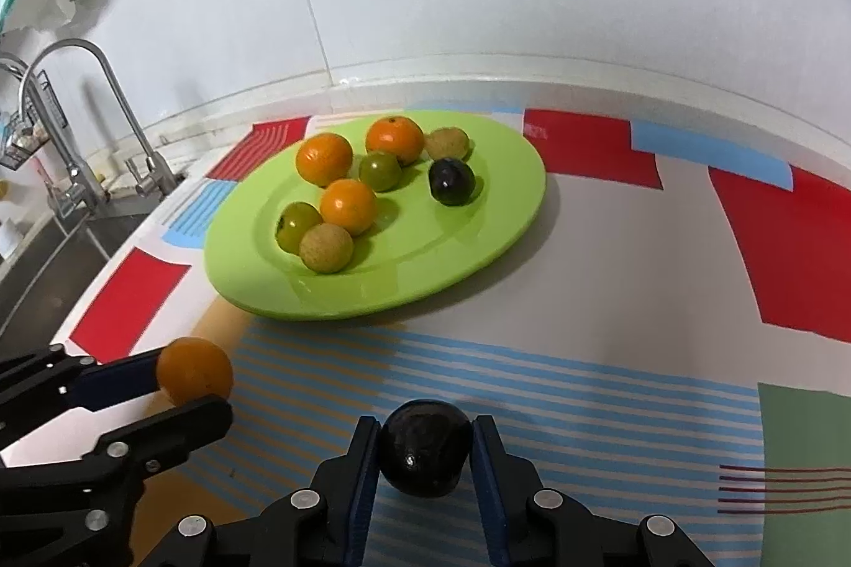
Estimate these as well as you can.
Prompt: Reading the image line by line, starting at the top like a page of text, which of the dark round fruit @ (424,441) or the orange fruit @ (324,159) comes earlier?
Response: the orange fruit

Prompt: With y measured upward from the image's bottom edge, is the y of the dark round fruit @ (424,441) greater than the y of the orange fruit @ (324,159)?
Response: no

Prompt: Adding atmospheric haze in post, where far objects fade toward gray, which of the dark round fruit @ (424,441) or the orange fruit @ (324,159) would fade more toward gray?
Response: the orange fruit

